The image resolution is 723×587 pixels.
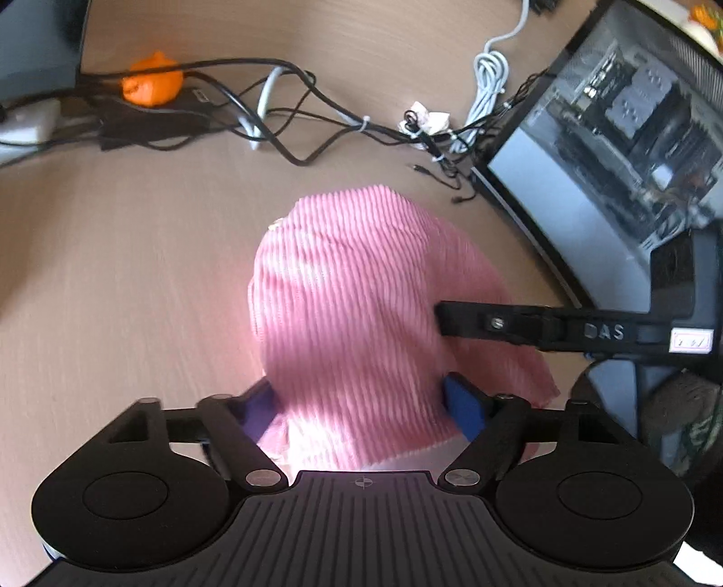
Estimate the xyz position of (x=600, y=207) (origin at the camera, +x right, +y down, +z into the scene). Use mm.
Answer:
(313, -118, 354)

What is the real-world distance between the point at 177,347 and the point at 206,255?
69mm

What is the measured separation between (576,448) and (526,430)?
0.019 metres

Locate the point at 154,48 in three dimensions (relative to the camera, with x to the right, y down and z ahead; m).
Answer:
(-0.198, -0.236, 0.206)

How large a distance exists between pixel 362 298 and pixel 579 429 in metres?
0.101

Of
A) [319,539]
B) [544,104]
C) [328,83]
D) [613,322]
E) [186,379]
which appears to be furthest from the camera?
[544,104]

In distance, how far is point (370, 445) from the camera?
0.126 meters

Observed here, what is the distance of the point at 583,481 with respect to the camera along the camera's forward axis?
5.1cm

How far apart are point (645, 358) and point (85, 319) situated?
0.973ft

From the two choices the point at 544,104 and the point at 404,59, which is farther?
the point at 544,104

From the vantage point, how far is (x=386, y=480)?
0.060 m

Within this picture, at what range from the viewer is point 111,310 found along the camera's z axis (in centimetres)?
15.1

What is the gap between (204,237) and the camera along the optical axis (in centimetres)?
21.0

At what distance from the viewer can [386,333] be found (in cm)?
14.4

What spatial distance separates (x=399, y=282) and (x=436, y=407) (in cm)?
5.9

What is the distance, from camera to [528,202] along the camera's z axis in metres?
0.421

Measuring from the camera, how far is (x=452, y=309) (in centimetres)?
15.8

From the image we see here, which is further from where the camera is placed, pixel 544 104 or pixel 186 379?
pixel 544 104

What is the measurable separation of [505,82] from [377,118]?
202 millimetres

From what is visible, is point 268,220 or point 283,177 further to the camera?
point 283,177

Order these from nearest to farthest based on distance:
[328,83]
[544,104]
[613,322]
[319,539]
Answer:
[319,539] → [613,322] → [328,83] → [544,104]

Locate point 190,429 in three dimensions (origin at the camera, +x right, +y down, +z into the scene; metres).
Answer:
(-0.047, 0.036, 0.079)

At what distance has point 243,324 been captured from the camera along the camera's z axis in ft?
0.614
